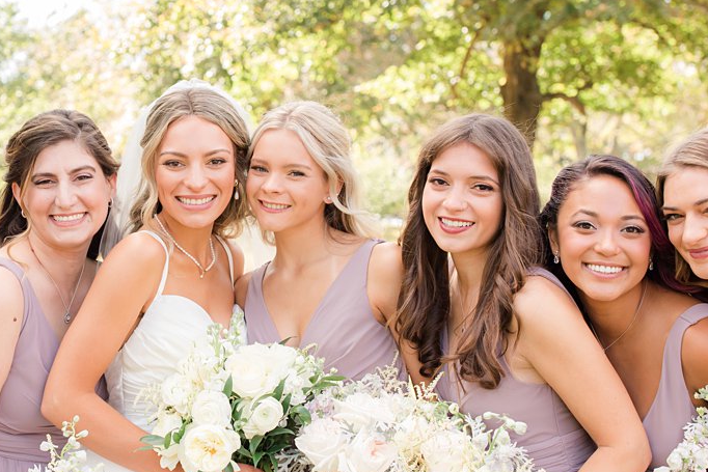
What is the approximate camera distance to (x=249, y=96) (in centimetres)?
1687

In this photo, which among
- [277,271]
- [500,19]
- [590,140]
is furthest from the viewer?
[590,140]

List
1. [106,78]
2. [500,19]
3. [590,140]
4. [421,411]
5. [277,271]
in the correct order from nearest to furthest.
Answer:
[421,411]
[277,271]
[500,19]
[106,78]
[590,140]

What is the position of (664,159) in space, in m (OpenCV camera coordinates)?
(1.28, -0.33, 4.58)

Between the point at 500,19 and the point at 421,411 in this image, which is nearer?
the point at 421,411

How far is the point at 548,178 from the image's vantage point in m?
33.2

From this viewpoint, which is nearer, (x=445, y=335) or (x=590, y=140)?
(x=445, y=335)

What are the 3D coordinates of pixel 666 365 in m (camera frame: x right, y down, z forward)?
(1.22, 0.51, 4.41)

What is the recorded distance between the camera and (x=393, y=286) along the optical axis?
4.62 m

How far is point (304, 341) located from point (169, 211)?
2.68 ft

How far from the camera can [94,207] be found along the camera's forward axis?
176 inches

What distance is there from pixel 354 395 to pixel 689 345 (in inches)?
54.2

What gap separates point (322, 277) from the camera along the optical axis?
4.69 meters

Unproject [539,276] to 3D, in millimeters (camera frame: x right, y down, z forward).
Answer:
(720, 154, 4290)

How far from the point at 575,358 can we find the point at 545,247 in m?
0.59

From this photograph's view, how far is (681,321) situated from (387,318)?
1.16 meters

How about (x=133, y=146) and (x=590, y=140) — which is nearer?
(x=133, y=146)

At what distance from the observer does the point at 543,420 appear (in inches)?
171

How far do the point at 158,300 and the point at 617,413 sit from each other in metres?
1.86

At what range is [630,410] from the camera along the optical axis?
4.19m

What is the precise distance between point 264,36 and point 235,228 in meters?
11.3

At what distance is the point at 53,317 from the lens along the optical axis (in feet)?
14.6

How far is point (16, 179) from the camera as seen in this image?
15.1 feet
